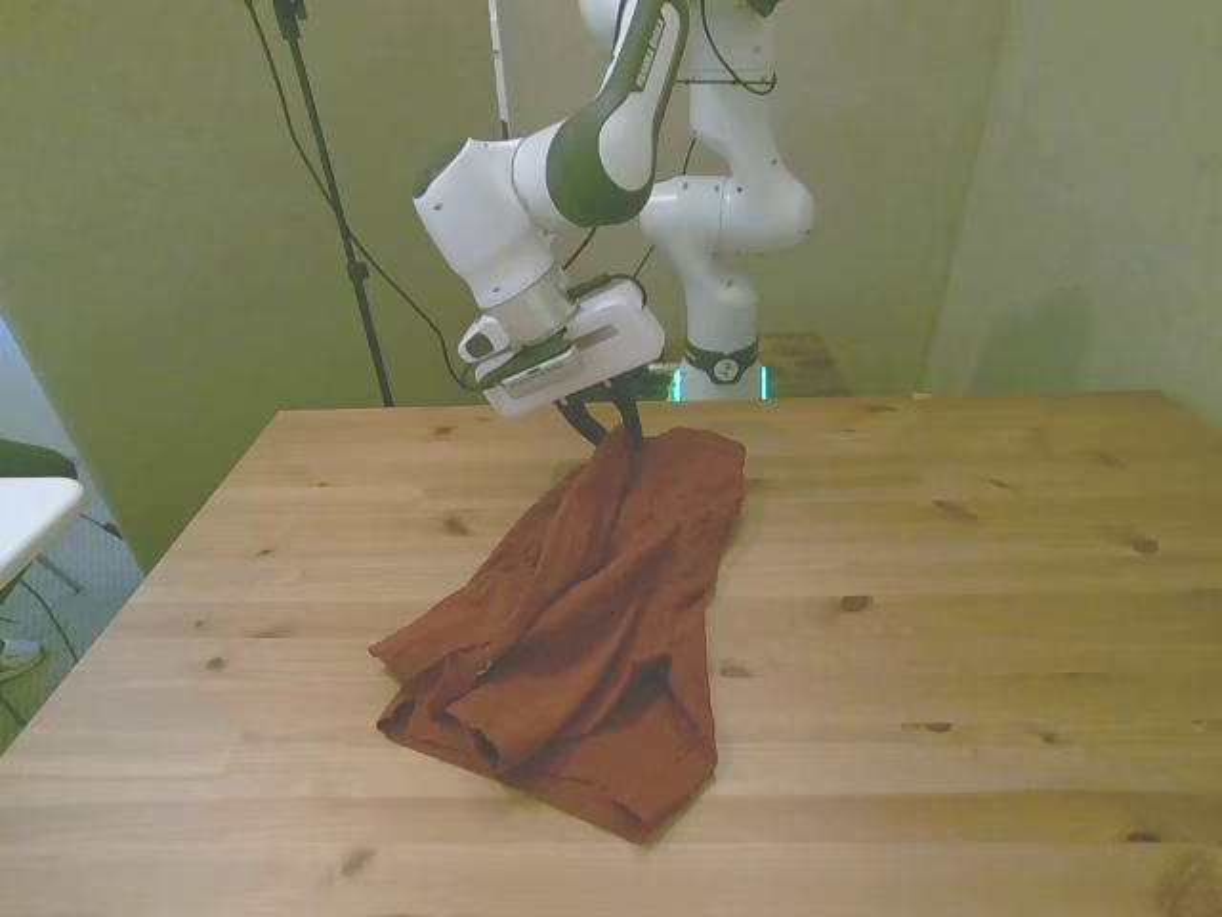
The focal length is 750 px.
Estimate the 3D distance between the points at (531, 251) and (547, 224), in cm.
3.4
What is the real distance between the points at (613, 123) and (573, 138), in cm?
3.7
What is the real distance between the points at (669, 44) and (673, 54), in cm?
0.9
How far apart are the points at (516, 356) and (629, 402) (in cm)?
12.8
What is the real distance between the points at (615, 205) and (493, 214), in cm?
10.7
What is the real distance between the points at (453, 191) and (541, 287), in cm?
11.2
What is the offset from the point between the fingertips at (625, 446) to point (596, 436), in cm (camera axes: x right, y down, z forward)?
-3.1, -1.0, -1.5
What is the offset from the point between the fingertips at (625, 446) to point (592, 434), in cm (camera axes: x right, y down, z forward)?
-3.5, -1.2, -1.6
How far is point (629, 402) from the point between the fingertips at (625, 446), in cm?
5.8
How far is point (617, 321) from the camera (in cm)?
71.2
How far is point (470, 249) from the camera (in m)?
0.66
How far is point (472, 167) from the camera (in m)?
0.65
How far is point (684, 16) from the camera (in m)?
0.70
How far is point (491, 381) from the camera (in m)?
0.78
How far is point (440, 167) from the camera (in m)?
0.64
